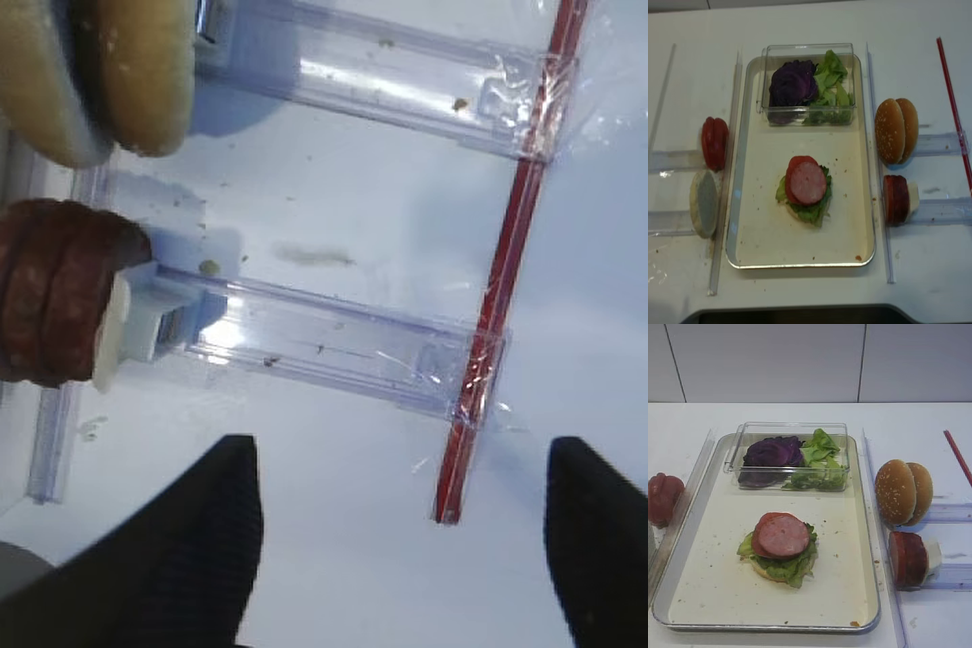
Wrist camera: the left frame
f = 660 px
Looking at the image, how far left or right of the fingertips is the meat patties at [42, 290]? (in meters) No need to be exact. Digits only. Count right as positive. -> -0.11
